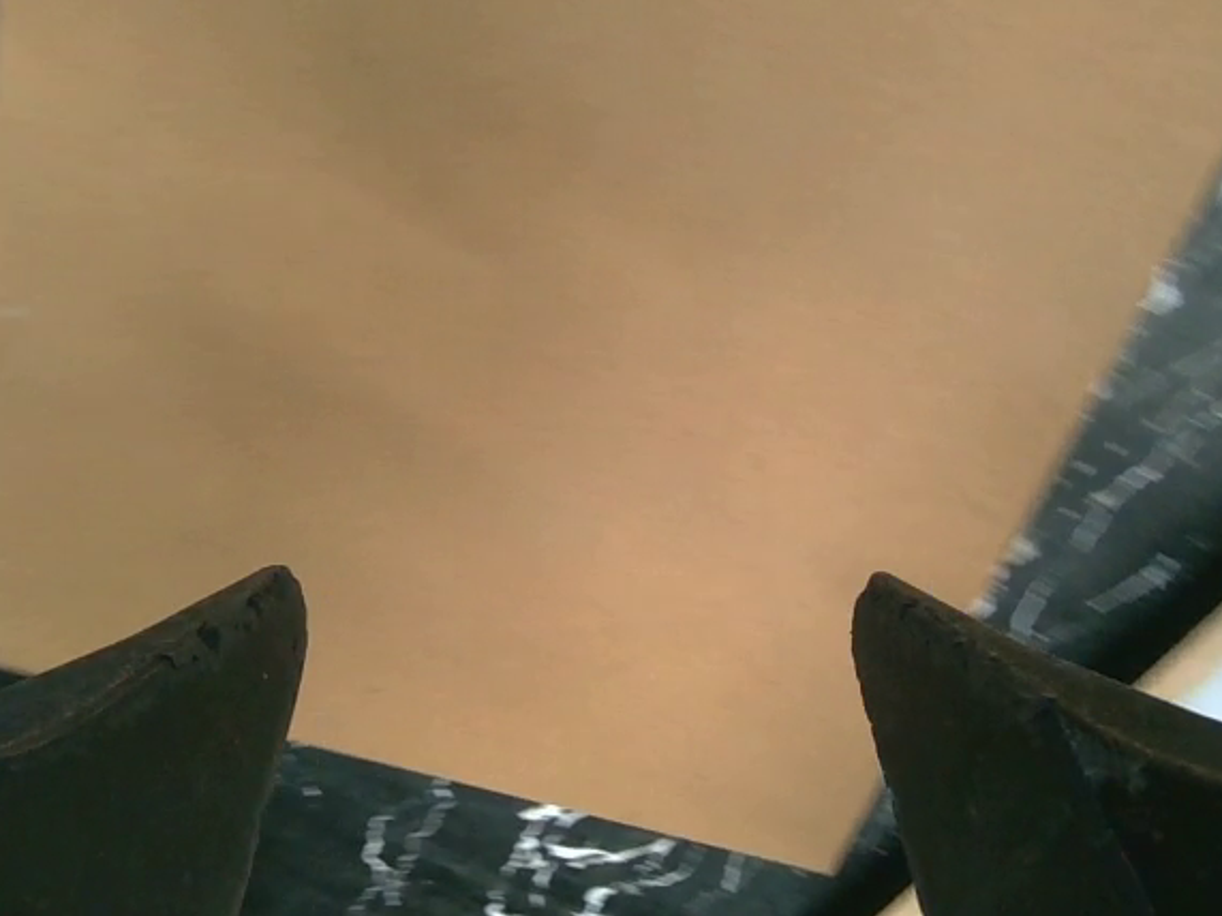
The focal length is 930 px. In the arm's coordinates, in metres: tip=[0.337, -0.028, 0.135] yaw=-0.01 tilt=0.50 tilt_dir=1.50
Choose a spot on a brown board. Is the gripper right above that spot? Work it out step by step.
Brown board: pixel (553, 294)
Spot straight below the gripper: (568, 389)
Gap right in the picture ≈ -0.003 m
Gap up in the picture ≈ 0.027 m
Picture right, in the arm's axes = (cos(yaw), sin(yaw)) = (cos(-0.01), sin(-0.01)) = (1.000, -0.010)
Picture up, in the arm's axes = (-sin(yaw), cos(yaw)) = (0.010, 1.000)
Move = gap right * picture right + gap up * picture up = -0.003 * (1.000, -0.010) + 0.027 * (0.010, 1.000) = (-0.003, 0.027) m
New position = tip + move = (0.337, -0.028) + (-0.003, 0.027) = (0.334, -0.001) m
Length of the move = sqrt((-0.003)^2 + 0.027^2) = 0.027 m
Lined up (within 0.02 m)? 0.027 >= 0.02, so no
